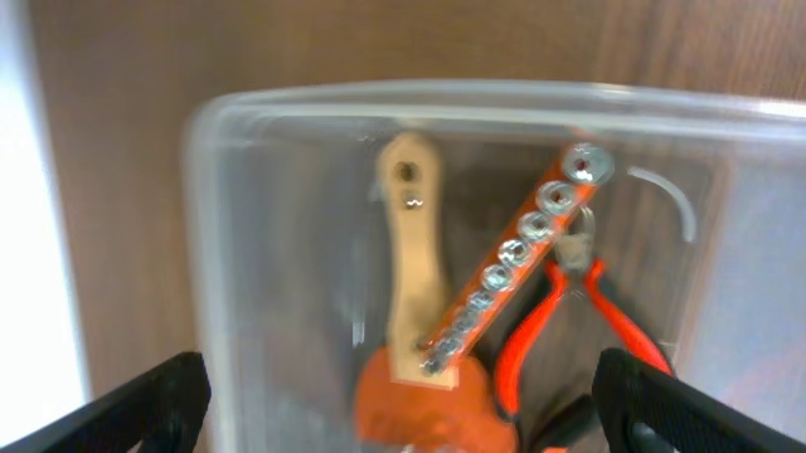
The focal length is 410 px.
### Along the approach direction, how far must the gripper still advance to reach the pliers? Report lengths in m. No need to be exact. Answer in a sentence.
The forward distance from the fingertips along the approach axis to the pliers is 0.09 meters.

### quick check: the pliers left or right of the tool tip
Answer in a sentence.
To center on the pliers, the arm must translate right.

